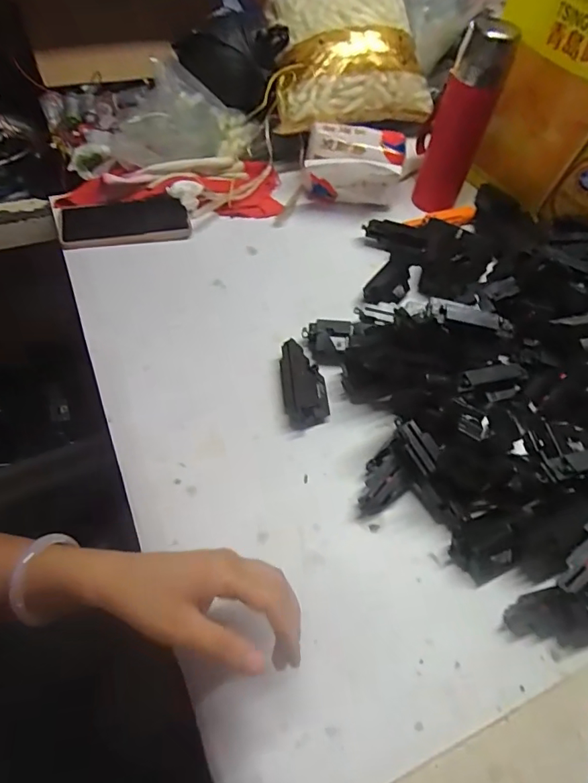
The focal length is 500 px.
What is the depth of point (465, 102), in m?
0.653
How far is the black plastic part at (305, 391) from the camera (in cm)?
52.9
